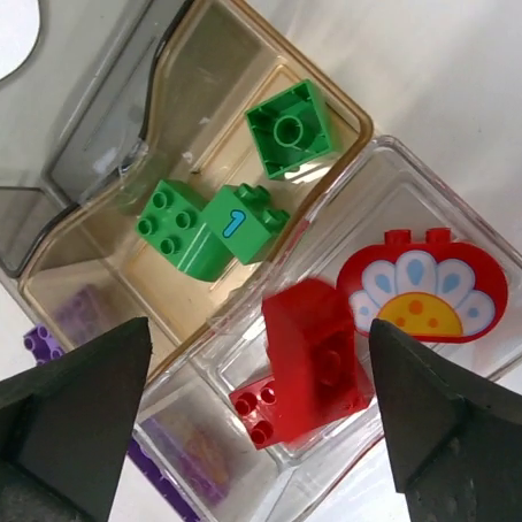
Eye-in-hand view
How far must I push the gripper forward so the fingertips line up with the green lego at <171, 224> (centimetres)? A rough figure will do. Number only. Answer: 8
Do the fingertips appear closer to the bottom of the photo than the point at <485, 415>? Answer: no
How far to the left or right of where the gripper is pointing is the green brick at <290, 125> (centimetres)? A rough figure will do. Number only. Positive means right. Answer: +1
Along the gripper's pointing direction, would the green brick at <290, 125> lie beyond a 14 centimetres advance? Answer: no
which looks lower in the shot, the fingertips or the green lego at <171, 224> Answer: the fingertips
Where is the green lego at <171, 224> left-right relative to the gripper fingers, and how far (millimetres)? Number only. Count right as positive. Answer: -46
